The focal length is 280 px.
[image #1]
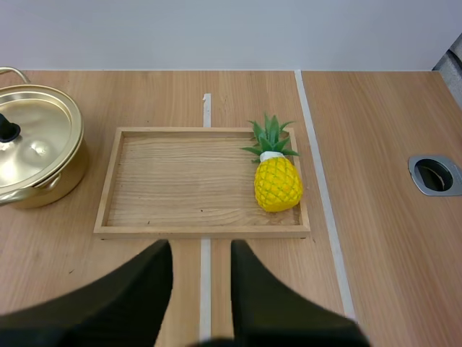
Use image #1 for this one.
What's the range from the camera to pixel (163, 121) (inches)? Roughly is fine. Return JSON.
{"value_in": 18}

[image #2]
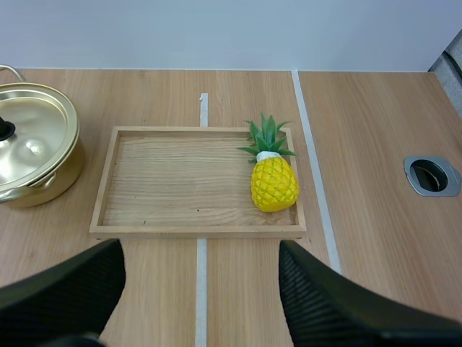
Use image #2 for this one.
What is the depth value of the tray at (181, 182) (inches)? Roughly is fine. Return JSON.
{"value_in": 15}

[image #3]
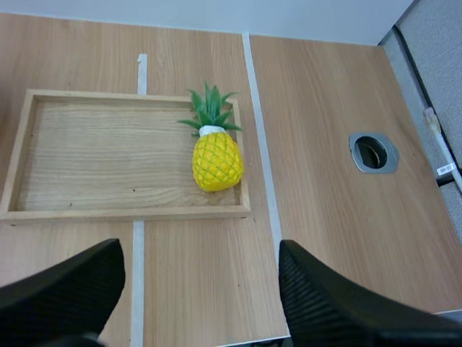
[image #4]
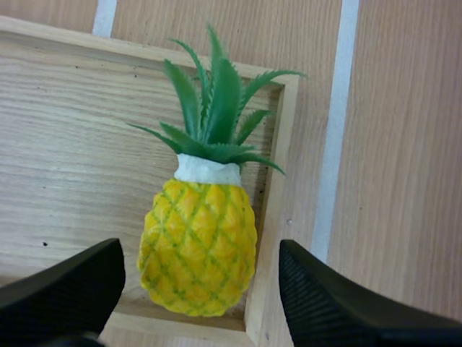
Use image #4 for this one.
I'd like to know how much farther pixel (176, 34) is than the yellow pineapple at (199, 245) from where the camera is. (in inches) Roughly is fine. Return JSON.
{"value_in": 3}

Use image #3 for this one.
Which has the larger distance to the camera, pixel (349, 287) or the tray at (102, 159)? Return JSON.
{"value": "tray at (102, 159)"}

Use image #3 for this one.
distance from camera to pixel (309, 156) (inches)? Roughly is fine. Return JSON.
{"value_in": 16}

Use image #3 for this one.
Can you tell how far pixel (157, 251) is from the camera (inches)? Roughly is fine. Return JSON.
{"value_in": 12}

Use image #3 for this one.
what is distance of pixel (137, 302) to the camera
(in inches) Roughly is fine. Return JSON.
{"value_in": 12}

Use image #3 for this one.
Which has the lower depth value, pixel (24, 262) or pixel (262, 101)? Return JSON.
{"value": "pixel (24, 262)"}

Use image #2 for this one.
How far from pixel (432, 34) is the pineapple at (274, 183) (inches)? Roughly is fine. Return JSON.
{"value_in": 16}

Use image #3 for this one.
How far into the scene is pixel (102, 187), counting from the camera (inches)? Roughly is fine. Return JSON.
{"value_in": 13}

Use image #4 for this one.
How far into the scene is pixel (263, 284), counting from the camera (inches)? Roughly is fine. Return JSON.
{"value_in": 6}

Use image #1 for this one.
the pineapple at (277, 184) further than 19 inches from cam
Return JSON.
{"value": false}

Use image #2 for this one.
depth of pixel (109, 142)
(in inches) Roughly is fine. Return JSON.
{"value_in": 15}

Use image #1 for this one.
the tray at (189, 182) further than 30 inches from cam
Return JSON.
{"value": false}

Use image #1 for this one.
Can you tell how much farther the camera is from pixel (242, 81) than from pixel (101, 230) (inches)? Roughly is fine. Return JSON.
{"value_in": 6}

